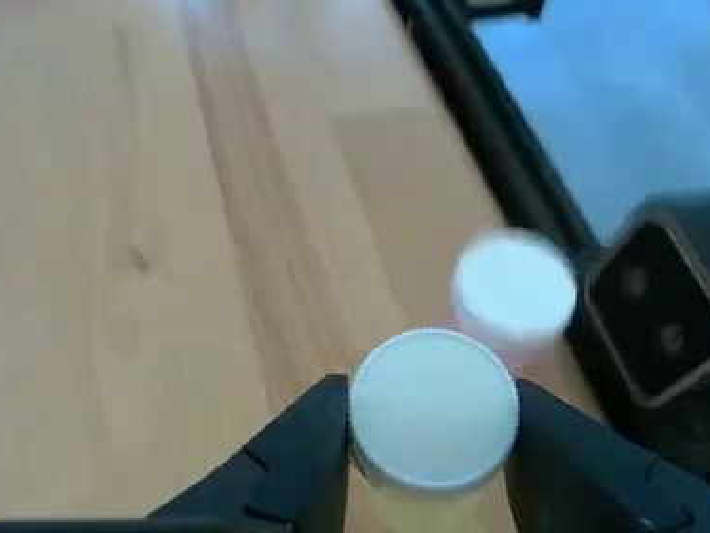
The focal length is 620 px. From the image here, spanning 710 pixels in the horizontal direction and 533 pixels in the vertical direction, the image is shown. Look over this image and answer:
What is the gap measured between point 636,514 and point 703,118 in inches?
68.32

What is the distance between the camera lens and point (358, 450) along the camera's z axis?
0.094 m

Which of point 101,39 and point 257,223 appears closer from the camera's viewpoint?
point 257,223

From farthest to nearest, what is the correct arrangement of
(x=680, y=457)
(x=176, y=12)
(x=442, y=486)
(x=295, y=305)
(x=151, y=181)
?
(x=176, y=12), (x=151, y=181), (x=295, y=305), (x=680, y=457), (x=442, y=486)

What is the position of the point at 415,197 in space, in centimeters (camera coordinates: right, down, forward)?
(2.3, -2.5, 23.0)

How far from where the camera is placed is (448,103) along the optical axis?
0.880 feet

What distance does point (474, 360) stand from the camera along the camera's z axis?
100 mm

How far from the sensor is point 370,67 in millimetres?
272

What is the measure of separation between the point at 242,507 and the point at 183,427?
12.1 centimetres

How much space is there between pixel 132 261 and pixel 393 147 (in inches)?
4.18

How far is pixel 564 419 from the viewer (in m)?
0.082

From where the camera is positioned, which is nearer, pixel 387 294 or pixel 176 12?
pixel 387 294

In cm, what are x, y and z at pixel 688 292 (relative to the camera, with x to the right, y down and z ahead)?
(8.3, 0.6, 15.1)

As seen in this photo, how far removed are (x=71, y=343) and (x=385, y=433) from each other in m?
0.130

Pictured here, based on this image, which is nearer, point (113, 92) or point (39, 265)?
point (39, 265)

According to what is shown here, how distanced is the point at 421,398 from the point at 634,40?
188.9 centimetres

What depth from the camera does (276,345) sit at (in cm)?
19.1

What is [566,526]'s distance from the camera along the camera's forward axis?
7.4cm

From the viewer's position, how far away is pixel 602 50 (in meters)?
1.661

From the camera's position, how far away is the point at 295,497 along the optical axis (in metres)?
0.063

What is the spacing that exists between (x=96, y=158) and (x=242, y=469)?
192 mm

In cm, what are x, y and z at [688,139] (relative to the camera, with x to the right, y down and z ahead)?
(80.5, -30.5, 147.1)

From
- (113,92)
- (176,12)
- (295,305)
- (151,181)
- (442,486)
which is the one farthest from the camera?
(176,12)
